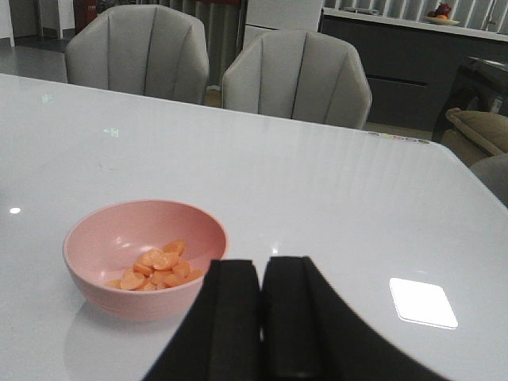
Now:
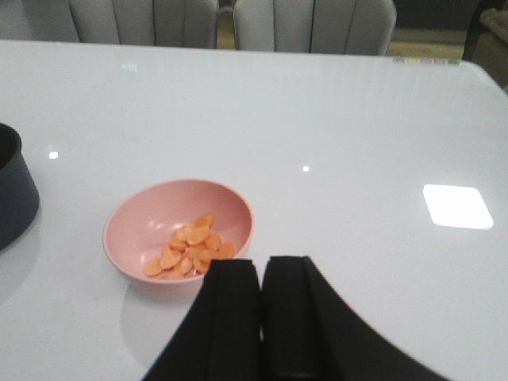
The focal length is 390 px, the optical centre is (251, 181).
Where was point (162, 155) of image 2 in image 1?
[137, 185]
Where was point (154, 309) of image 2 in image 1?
[106, 333]
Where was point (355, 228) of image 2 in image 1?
[329, 272]
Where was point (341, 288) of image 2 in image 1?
hidden
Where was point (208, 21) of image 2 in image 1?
[197, 84]
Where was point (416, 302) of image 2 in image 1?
hidden
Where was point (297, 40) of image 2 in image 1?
[279, 112]
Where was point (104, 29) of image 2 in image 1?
[95, 80]
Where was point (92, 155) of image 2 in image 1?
[64, 178]
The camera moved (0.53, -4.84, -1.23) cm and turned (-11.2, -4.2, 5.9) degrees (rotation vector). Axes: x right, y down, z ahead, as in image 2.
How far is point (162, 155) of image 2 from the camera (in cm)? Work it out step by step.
Match in image 1: (137, 185)
Lens distortion: small
Corrected for the turn = (137, 185) rotated by (11.2, 4.2, -5.9) degrees = (163, 119)
Disparity in y = 119 - 155 = -36 px
Pixels from centre = 119 - 181 = -62 px
Depth = (focal length * move down - pixels from centre * move ahead) / disparity = (390 * (-4.84) - (-62) * (-1.23)) / (-36) = (-1887.6 - 76.26) / (-36) = -1963.86 / (-36) = 54.6 cm
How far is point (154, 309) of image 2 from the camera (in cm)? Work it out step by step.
Match in image 1: (106, 333)
Lens distortion: small
Corrected for the turn = (106, 333) rotated by (11.2, 4.2, -5.9) degrees = (156, 260)
Disparity in y = 260 - 309 = -49 px
Pixels from centre = 260 - 181 = 79 px
Depth = (focal length * move down - pixels from centre * move ahead) / disparity = (390 * (-4.84) - 79 * (-1.23)) / (-49) = (-1887.6 - (-97.17)) / (-49) = -1790.43 / (-49) = 36.5 cm
